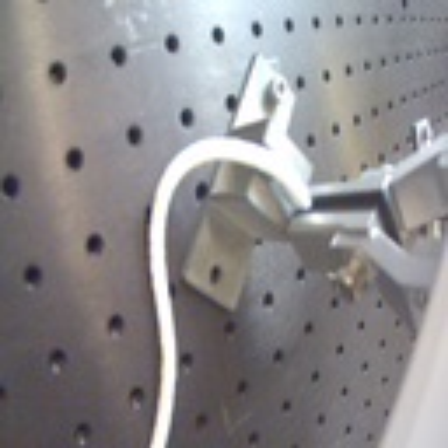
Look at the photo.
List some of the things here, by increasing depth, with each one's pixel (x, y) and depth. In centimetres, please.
white cable: [215, 148], 12.9 cm
silver metal bracket: [243, 204], 14.2 cm

